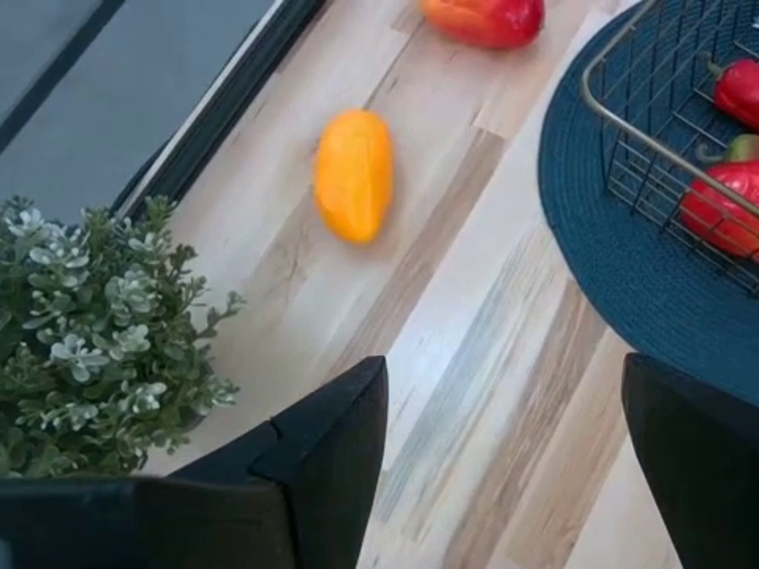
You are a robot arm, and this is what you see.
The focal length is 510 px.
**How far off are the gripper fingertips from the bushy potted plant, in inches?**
8

